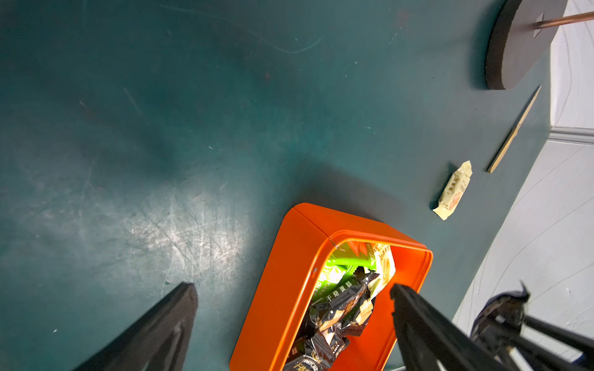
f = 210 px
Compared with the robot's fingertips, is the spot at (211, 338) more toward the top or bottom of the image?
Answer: bottom
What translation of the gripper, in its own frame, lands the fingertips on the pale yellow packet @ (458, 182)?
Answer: right: 25.6 cm / down: 6.0 cm / forward: 22.4 cm
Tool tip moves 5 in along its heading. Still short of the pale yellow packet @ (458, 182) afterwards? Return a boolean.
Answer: true
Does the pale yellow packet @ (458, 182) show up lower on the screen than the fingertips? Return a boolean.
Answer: false
